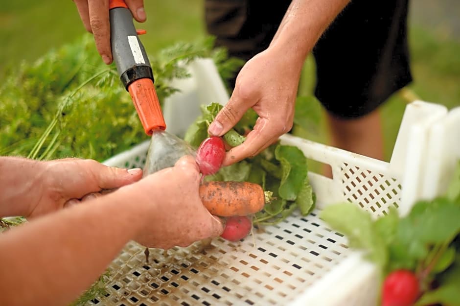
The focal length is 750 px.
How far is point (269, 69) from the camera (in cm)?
82.5
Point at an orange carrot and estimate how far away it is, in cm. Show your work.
Position in the image: (232, 198)
Edges: (200, 196), (264, 200)
Apparent size = sqrt((264 - 200)^2 + (200 - 196)^2) = 64 px
Physical size ≈ 7.2 cm
Depth = focal length * physical size / apparent size = 750 * 7.2 / 64 = 84.4 cm
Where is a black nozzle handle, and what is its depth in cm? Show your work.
Position in the image: (127, 47)
Edges: (116, 7), (136, 79)
Apparent size = sqrt((136 - 116)^2 + (79 - 7)^2) = 75 px
Physical size ≈ 8.7 cm
Depth = focal length * physical size / apparent size = 750 * 8.7 / 75 = 87.0 cm
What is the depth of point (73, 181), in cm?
80.9
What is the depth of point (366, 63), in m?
1.098
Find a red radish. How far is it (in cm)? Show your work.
Position in the image: (210, 155)
Edges: (205, 175), (216, 136)
Apparent size = sqrt((216 - 205)^2 + (175 - 136)^2) = 41 px
Physical size ≈ 4.4 cm
Depth = focal length * physical size / apparent size = 750 * 4.4 / 41 = 80.5 cm
